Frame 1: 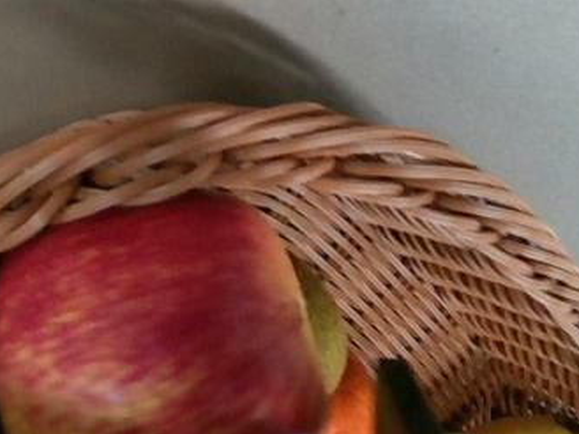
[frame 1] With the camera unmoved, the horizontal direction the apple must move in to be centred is right.
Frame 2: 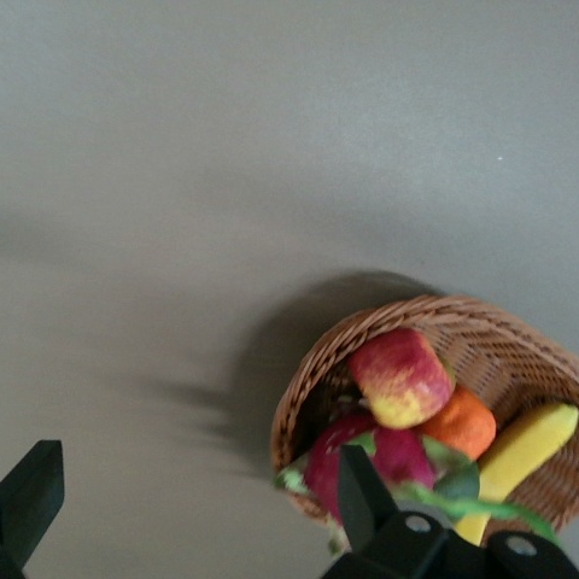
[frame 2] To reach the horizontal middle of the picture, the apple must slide left.
